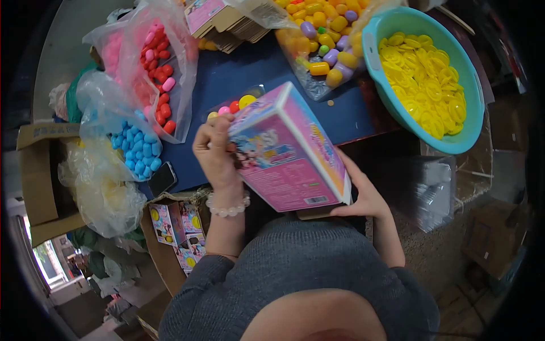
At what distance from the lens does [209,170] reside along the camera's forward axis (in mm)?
238

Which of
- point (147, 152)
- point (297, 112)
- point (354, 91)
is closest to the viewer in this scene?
point (297, 112)

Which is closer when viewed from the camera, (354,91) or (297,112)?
(297,112)

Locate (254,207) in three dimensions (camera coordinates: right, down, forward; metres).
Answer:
(-0.052, 0.131, 0.526)

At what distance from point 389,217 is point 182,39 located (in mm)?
649

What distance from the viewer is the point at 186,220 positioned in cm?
63.3

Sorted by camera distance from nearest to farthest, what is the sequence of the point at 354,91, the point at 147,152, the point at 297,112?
the point at 297,112 → the point at 354,91 → the point at 147,152

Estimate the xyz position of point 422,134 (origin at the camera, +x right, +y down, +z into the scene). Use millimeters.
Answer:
(268, -53, 221)

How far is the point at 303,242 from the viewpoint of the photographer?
0.823ft

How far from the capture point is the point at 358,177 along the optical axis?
0.283 meters

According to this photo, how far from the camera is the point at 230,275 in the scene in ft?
0.740

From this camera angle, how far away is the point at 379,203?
273 mm

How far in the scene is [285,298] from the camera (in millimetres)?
173

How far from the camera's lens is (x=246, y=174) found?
0.264 metres

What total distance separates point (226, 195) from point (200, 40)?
464 mm

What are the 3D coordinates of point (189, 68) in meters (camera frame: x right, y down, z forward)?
(-0.220, -0.259, 0.386)

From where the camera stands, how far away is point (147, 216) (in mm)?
570

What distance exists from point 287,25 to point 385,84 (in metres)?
0.225

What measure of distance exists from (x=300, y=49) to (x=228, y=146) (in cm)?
28.3

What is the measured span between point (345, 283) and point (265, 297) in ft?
0.355

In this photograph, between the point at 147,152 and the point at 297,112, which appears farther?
the point at 147,152

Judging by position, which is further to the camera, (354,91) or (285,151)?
(354,91)

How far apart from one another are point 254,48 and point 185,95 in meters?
0.226
